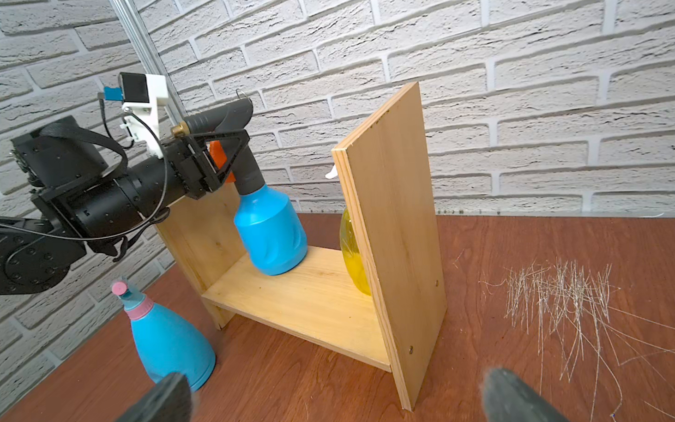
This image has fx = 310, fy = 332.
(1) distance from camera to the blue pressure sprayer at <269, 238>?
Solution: The camera is 46.4 centimetres from the blue pressure sprayer at <269, 238>.
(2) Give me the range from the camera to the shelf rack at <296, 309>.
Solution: I'd say 43.3 centimetres.
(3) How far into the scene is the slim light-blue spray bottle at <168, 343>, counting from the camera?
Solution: It's 43.0 centimetres away.
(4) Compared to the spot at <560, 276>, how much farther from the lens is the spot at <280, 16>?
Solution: Roughly 19.0 centimetres.
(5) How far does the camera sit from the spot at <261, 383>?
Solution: Maybe 43.9 centimetres.
